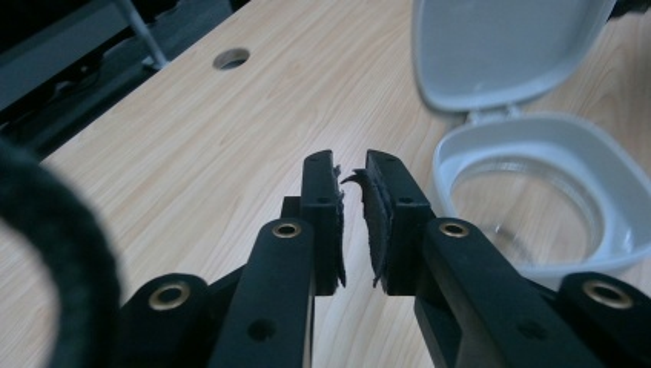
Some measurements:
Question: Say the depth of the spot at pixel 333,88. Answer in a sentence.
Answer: The camera is 0.359 meters from the spot at pixel 333,88.

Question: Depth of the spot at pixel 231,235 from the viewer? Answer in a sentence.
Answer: Its depth is about 0.268 meters.

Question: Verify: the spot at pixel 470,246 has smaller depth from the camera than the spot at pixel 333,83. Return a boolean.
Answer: true

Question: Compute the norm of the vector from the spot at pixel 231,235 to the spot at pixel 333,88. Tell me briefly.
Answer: 0.191 meters

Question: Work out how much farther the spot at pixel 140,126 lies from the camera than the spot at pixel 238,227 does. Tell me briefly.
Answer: Roughly 0.105 meters farther from the camera.

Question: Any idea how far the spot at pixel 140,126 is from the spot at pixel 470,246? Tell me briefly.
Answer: Looks like 0.397 meters.

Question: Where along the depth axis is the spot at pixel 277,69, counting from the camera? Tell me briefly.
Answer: Depth: 0.399 meters.

